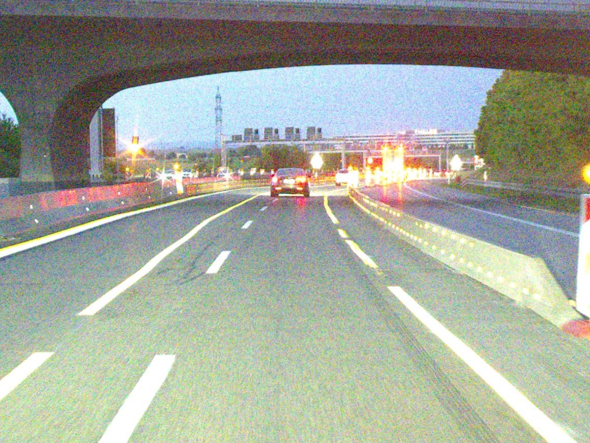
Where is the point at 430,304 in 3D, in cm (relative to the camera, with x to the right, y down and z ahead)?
(153, 92, 2024)

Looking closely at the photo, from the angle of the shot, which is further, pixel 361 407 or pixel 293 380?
pixel 293 380

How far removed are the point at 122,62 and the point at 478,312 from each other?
49724 mm

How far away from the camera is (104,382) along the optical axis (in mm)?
12876

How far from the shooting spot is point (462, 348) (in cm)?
1531

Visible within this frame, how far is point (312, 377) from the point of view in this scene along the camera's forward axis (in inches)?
526

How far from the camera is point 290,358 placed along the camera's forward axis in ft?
48.3

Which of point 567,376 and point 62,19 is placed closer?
point 567,376

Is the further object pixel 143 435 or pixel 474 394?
pixel 474 394

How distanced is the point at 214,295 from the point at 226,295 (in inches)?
5.7

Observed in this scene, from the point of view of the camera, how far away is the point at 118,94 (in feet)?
247

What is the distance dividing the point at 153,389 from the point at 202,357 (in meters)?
2.08

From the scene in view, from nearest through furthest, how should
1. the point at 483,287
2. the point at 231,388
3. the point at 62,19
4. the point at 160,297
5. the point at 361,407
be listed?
the point at 361,407
the point at 231,388
the point at 160,297
the point at 483,287
the point at 62,19

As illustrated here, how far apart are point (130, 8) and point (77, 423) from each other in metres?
55.7

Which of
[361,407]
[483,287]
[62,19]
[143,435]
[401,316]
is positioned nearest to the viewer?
[143,435]

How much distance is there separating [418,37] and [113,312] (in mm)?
55670

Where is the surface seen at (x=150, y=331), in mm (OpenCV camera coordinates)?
(-1353, 1023, 16864)

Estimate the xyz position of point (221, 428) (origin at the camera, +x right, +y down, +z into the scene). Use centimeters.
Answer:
(-44, 122, 1071)

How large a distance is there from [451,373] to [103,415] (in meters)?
3.43

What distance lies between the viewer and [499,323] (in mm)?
17849

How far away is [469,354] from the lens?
588 inches

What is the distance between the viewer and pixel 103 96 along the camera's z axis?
7403 cm

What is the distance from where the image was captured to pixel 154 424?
10.9m
